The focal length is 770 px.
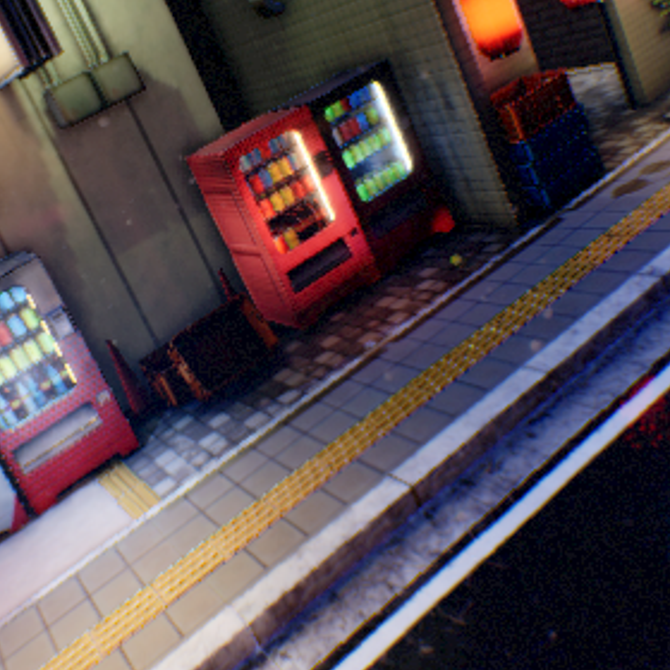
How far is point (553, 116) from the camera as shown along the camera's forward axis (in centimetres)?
837

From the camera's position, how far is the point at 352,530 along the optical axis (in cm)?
524

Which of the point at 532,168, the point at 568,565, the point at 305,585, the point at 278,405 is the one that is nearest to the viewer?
the point at 568,565

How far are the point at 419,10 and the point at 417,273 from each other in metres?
2.70

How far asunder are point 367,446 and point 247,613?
1576 mm

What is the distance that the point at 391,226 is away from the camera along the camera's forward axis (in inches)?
337

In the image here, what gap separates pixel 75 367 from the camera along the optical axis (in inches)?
266

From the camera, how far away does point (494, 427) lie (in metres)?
5.78

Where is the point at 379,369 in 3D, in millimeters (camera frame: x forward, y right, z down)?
(6896, 323, 257)

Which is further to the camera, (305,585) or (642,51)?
(642,51)

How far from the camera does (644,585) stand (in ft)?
14.7

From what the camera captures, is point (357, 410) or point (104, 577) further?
point (357, 410)

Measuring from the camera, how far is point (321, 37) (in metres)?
8.89

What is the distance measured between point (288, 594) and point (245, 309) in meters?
3.47

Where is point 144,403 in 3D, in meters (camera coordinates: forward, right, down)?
(7.84, -1.99, 0.68)

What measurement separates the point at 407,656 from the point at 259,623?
899 mm

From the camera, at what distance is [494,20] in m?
7.81

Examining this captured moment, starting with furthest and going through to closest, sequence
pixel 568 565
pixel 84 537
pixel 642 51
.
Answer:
pixel 642 51, pixel 84 537, pixel 568 565

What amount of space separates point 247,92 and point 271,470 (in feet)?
21.7

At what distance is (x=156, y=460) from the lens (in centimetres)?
697

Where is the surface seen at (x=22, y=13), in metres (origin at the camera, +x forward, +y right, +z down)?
(5.35, -2.41, -2.50)

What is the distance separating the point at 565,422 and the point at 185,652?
294 cm

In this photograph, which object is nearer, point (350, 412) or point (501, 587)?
point (501, 587)
